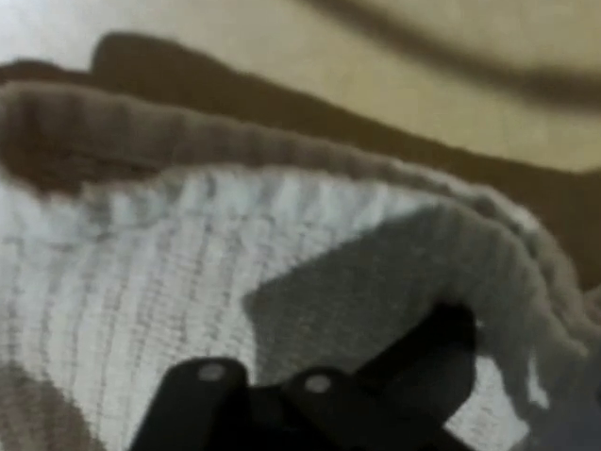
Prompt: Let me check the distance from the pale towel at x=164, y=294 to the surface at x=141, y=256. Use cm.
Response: Approximately 0.9 cm.

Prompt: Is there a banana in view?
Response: No, there isn't.

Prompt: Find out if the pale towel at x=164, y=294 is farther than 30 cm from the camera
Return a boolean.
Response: False

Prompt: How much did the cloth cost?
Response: The photo can't show what the cloth cost.

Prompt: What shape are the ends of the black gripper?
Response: Rounded

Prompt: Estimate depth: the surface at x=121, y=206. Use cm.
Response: The depth is 13.0 cm.

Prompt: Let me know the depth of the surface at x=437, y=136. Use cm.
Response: 13.5 cm or so.

